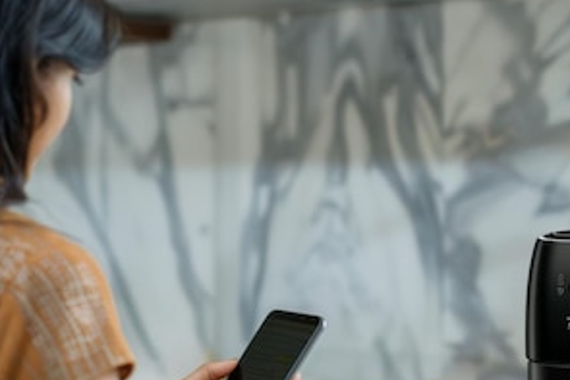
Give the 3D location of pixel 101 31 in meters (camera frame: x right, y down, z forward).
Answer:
(-0.13, -0.11, 1.28)

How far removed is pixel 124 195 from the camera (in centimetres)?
304

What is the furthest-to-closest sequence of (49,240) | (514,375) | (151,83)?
(151,83) → (514,375) → (49,240)

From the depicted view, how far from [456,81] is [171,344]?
0.71 metres

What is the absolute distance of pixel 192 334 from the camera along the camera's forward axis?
116 inches

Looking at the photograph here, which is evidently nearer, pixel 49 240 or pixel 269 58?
pixel 49 240

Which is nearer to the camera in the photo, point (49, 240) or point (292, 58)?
point (49, 240)

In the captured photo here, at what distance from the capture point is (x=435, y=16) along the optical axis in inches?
104

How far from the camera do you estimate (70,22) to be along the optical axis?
1.25 m

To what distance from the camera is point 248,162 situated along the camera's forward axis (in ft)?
9.43

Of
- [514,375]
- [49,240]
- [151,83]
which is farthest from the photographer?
[151,83]

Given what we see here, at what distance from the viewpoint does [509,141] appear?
8.39 feet

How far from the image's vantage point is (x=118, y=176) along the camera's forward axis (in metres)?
3.04

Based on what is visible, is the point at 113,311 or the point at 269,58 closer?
the point at 113,311

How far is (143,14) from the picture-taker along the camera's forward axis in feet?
9.15

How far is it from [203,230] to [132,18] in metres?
0.37

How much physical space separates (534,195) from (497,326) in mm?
198

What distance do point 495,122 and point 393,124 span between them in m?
0.18

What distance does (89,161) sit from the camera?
3080 millimetres

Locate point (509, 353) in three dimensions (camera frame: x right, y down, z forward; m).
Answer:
(0.32, 0.24, 2.54)

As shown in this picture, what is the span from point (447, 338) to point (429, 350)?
4cm

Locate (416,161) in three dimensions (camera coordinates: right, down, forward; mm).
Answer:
(198, -43, 2665)

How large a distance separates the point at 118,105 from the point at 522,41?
0.80 metres
